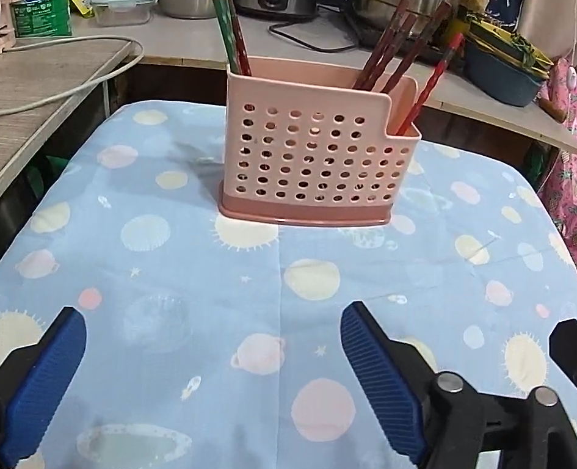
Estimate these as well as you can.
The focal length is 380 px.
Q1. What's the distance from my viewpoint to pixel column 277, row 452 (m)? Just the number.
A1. 0.222

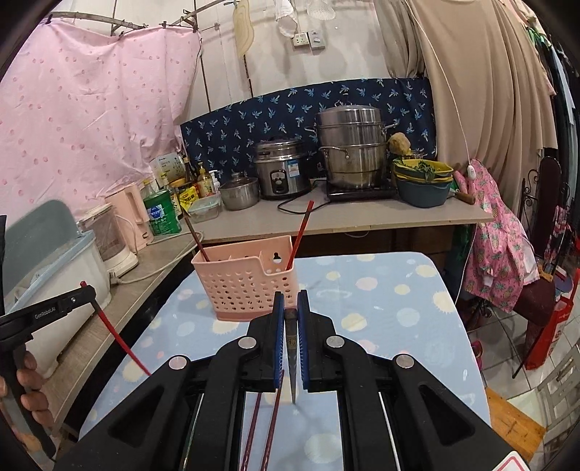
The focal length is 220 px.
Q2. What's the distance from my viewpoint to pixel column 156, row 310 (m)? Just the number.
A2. 0.531

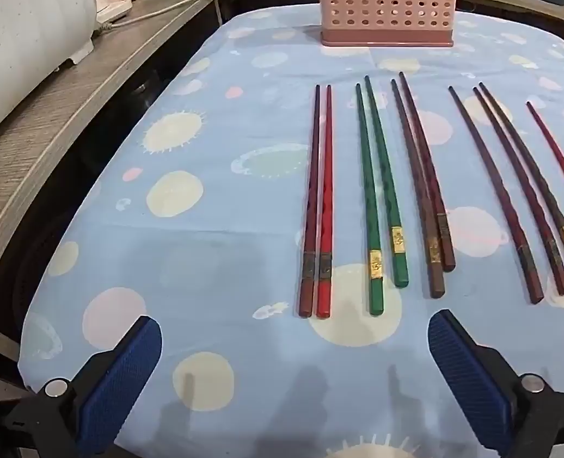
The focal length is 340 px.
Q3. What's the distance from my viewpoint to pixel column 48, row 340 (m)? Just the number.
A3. 0.186

